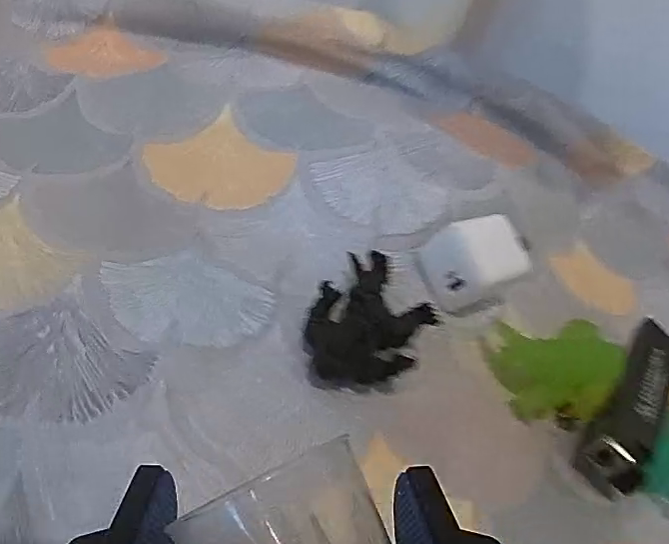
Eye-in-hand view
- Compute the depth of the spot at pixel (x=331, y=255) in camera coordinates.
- 8.6 inches
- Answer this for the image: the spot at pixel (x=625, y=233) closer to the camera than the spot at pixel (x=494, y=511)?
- nope
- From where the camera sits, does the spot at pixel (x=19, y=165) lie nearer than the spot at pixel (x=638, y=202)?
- yep
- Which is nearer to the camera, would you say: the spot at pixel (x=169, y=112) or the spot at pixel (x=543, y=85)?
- the spot at pixel (x=169, y=112)
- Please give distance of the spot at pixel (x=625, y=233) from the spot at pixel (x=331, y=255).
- 8.2 inches
